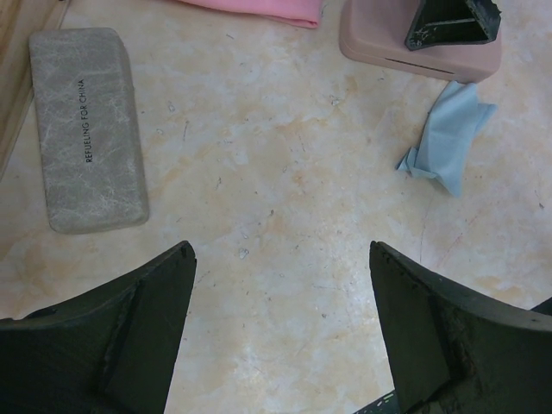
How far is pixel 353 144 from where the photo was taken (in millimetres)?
326

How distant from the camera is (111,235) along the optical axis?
27.6 cm

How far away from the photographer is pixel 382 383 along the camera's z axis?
0.969 feet

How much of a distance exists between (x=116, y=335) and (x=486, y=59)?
0.396 meters

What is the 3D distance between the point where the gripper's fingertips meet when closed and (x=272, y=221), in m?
0.152

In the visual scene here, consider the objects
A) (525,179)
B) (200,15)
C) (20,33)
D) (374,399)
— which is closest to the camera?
(20,33)

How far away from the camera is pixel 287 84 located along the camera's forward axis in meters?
0.324

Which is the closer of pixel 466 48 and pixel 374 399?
pixel 374 399

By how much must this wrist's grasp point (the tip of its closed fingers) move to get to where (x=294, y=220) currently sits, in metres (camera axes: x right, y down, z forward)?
(0.012, -0.008, 0.155)

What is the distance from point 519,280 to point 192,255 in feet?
1.110

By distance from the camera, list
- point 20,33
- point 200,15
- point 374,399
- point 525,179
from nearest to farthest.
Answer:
point 20,33 < point 374,399 < point 200,15 < point 525,179

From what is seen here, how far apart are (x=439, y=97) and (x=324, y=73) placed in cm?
12.5

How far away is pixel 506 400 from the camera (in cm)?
6.2

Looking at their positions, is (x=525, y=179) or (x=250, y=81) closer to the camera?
(x=250, y=81)

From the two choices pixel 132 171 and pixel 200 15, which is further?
pixel 200 15

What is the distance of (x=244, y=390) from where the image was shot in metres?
0.276

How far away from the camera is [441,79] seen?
35.6 centimetres

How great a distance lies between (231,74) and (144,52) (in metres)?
0.081

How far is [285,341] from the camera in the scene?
287mm

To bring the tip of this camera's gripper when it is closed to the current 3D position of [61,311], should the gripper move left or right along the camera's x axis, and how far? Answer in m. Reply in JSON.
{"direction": "left", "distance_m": 0.050}

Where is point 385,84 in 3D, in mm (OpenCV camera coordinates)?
(107, -125, 342)

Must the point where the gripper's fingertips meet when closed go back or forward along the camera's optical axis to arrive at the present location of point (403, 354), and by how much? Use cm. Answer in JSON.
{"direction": "back", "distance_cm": 4.2}

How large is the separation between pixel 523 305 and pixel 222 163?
324mm

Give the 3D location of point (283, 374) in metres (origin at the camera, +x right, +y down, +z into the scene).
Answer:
(0.002, 0.141, 0.282)

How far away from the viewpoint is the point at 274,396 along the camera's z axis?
0.279 m

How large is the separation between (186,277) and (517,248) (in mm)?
344

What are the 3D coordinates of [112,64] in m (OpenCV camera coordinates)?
(-0.133, -0.113, 0.264)
